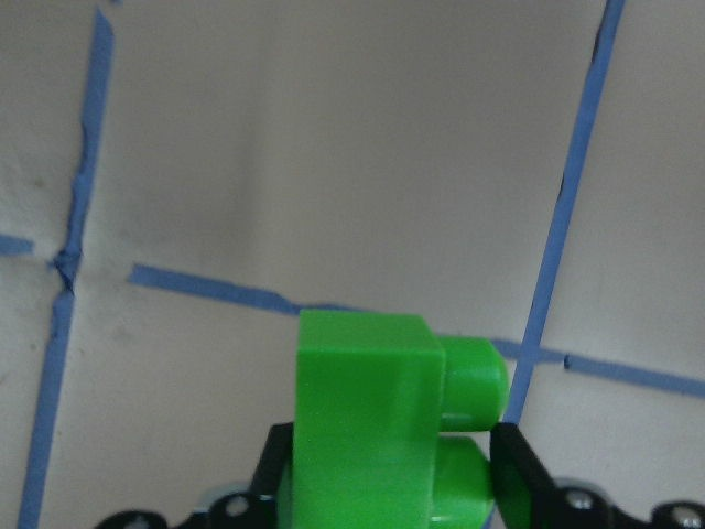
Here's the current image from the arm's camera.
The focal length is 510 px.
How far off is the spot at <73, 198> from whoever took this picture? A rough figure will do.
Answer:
Around 10 in.
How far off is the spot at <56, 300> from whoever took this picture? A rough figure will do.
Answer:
Around 11 in.
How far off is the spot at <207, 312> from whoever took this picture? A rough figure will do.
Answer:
Around 11 in.
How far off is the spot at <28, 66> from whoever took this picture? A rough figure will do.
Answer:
Around 10 in.
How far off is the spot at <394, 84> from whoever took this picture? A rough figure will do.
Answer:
Around 11 in.
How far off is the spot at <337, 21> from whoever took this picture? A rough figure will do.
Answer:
Around 11 in.
